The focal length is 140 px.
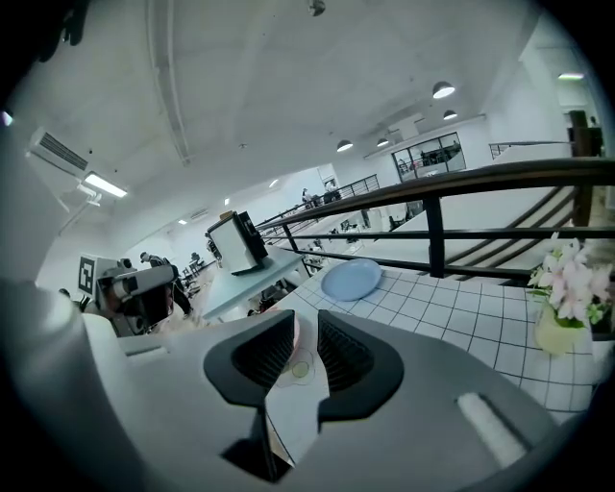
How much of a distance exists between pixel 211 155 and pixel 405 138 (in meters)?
6.685

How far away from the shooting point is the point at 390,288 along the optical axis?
0.441 m

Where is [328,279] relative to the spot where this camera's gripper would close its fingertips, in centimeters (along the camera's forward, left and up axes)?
(52.0, -9.2, -12.3)

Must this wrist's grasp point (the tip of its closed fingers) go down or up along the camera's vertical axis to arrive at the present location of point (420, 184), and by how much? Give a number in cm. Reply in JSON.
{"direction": "up", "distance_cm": 25.8}

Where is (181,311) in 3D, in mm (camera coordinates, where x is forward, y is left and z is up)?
(2794, 3320, -1881)

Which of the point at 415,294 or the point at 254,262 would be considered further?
the point at 254,262

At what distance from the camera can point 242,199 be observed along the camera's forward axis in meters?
4.395

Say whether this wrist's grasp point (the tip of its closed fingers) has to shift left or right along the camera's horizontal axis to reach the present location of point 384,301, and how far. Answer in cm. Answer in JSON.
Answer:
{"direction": "right", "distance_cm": 24.7}

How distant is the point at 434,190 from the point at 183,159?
15.016 feet

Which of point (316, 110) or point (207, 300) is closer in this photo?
point (207, 300)

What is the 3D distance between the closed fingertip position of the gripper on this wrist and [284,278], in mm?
2270

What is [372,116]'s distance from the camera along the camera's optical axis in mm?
3847

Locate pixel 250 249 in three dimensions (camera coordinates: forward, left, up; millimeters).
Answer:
(1000, 424, -71)

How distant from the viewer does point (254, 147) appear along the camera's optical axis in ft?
11.705

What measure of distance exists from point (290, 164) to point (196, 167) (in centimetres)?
273.5

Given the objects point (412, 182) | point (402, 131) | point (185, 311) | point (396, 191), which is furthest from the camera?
point (402, 131)

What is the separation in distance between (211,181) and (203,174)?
29.4cm

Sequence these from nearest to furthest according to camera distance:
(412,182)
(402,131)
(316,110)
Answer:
(412,182), (316,110), (402,131)

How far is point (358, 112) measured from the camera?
3.582m

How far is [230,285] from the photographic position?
1.043m

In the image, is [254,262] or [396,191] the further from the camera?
[254,262]

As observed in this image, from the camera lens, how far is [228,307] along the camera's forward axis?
0.819 metres

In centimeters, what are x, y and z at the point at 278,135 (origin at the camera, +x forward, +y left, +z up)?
(377.2, 93.1, 316.4)

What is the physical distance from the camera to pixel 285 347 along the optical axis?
3.34 inches

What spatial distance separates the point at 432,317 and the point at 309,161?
5185 mm

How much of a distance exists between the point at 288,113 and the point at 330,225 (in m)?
3.783

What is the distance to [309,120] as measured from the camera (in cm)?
358.5
